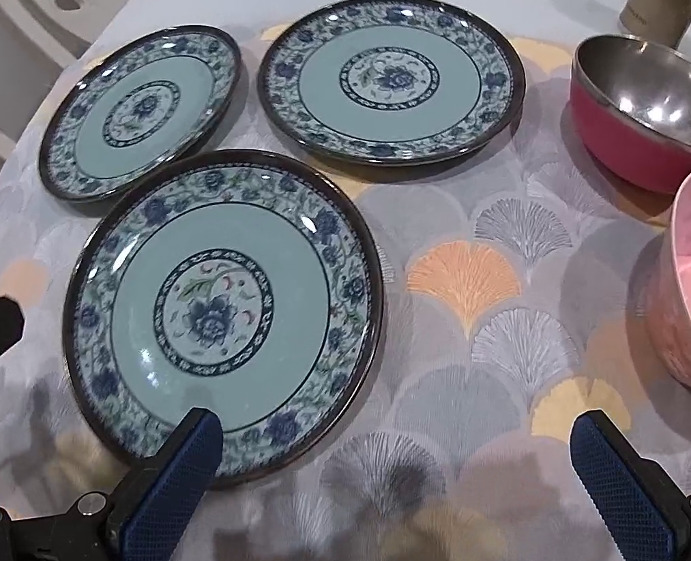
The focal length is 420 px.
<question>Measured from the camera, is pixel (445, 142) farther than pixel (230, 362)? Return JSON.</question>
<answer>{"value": true}</answer>
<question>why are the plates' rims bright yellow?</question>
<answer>they're not, the rims are dark</answer>
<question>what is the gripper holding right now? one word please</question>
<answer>nothing</answer>
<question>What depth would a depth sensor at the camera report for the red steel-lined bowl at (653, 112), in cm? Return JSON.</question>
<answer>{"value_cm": 21.2}</answer>
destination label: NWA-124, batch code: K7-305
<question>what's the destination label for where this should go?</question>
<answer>the destination label is NWA-124.</answer>
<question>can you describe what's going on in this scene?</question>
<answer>three pale blue-green plates with dark rims and floral borders sit on a tablecloth with a colourful fan-shaped leaf pattern. on the right there's a reddish-pink bowl with a metal inside and part of another pink item. two dark gripper fingers reach in from the bottom of the view.</answer>
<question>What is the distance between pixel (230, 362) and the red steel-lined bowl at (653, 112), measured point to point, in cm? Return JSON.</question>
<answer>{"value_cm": 30.7}</answer>
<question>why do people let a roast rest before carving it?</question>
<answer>resting helps the meat hold on to its juices so it stays moist when you slice it.</answer>
